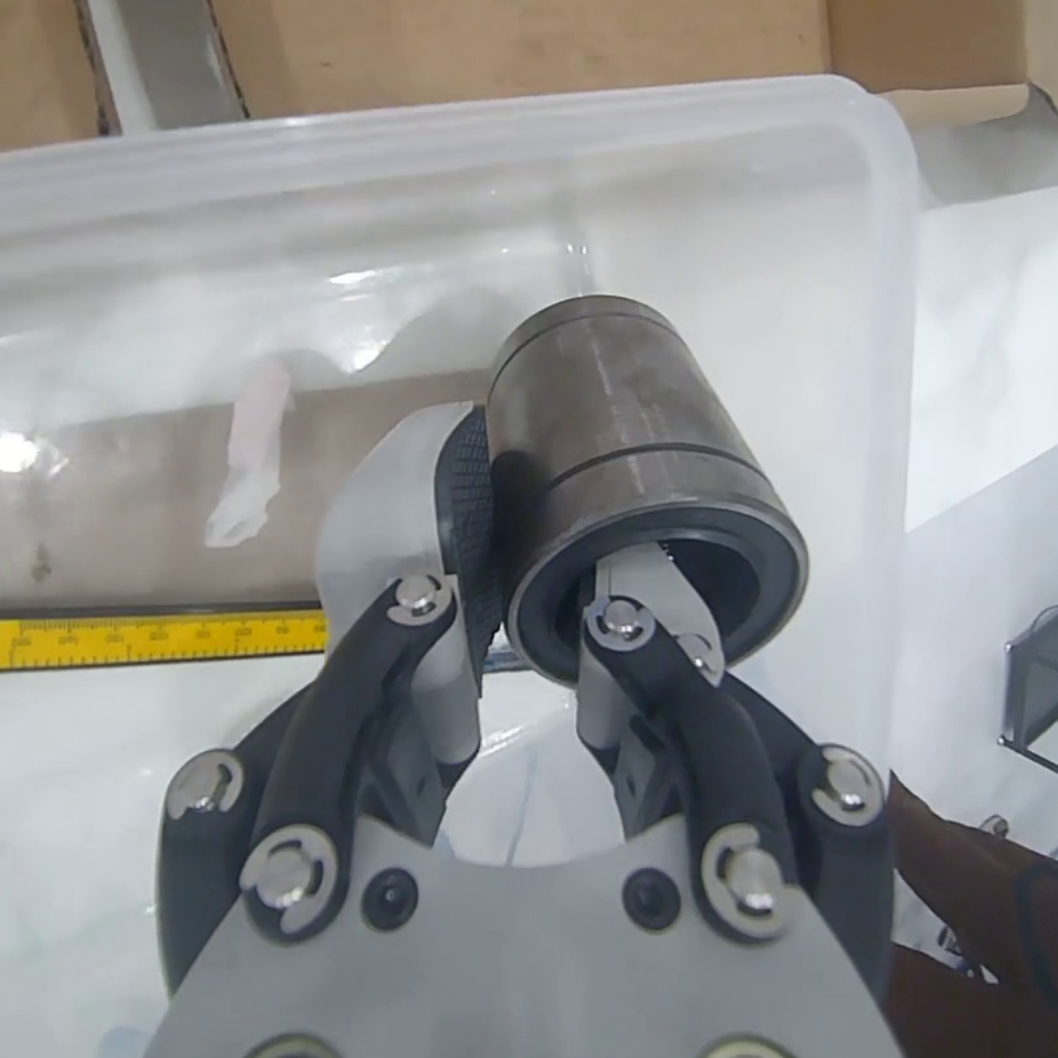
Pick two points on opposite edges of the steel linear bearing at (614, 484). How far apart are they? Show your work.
Physical span ≈ 4.9 cm
Edges: (493, 503), (758, 463)
Span in pixels = sqrt((758 - 493)^2 + (503 - 463)^2) = 268 px
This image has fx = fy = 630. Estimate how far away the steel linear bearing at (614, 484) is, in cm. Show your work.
Depth = focal length * physical span / span in pixels = 630 * 4.9 / 268 = 11.5 cm
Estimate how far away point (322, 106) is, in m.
0.15
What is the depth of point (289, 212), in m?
0.16
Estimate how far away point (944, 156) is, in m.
0.26
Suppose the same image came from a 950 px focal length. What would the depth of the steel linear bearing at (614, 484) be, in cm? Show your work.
Depth = focal length * physical span / span in pixels = 950 * 4.9 / 268 = 17.4 cm
